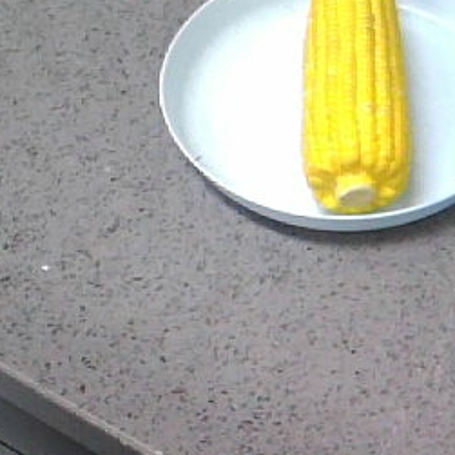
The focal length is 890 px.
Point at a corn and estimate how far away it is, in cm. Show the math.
Location: (358, 135)
Edges: (305, 79), (405, 79)
Size in the image = 405 − 305 = 100 px
Real size ≈ 4.6 cm
Depth = focal length × real size ÷ size in the image = 890 × 4.6 ÷ 100 = 40.9 cm
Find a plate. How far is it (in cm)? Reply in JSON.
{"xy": [232, 67], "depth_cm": 47.0}
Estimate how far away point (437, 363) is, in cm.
37.8
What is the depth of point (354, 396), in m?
0.370
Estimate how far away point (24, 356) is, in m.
0.380
